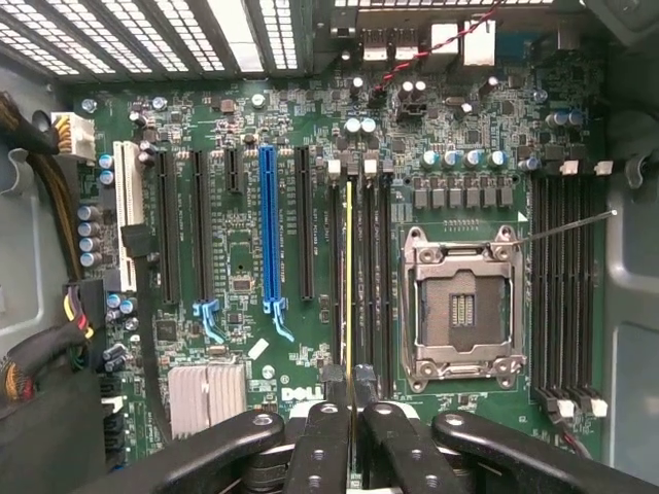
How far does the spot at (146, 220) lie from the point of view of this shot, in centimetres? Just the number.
24.4
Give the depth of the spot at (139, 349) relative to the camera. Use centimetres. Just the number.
24.9
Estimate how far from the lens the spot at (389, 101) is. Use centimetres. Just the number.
24.3
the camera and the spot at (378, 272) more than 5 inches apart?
yes
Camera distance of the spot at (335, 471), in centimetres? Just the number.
7.7
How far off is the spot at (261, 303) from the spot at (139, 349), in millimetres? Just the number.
81
